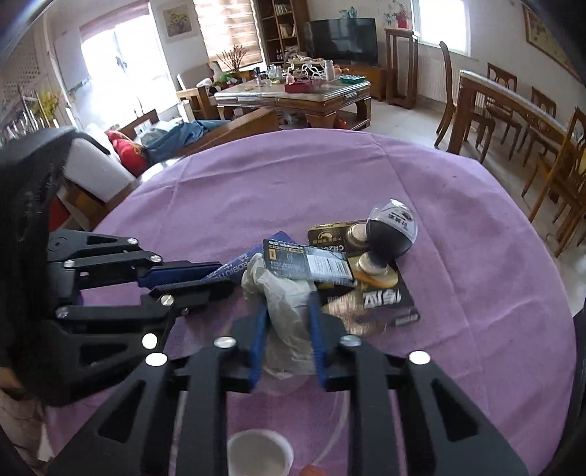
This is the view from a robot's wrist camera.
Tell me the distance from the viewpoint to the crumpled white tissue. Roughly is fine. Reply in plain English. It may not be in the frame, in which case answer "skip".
About 4 in.
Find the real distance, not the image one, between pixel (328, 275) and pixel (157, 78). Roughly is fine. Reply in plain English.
Around 149 in, point to point.
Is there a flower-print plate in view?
no
